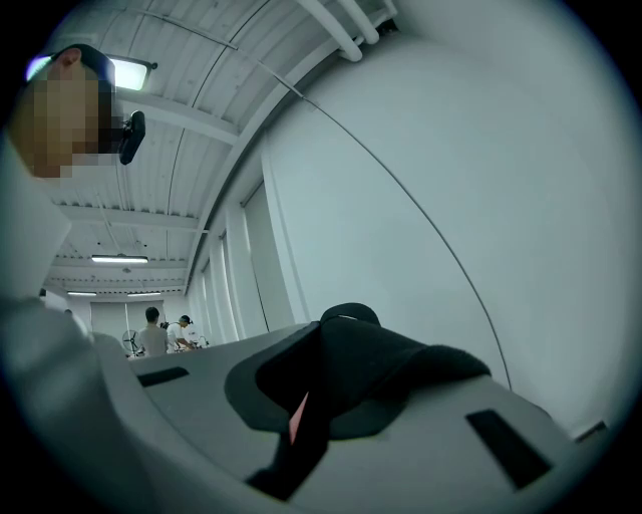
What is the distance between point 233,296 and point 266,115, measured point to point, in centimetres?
I'd say 236.7 cm.
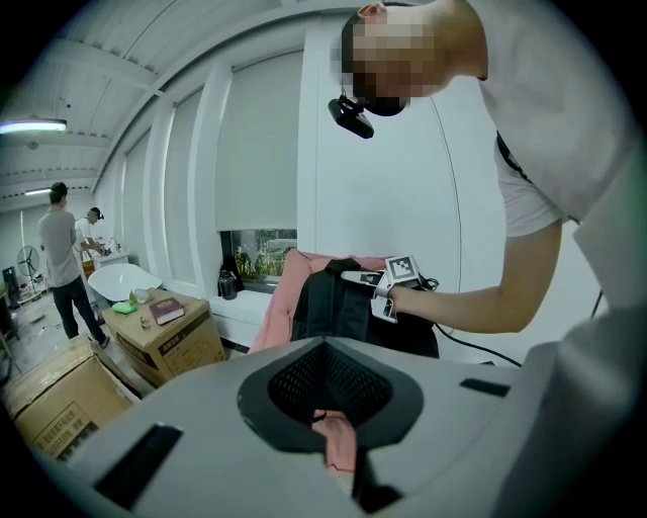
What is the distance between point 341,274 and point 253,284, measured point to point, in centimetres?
I'd say 120.7 cm.
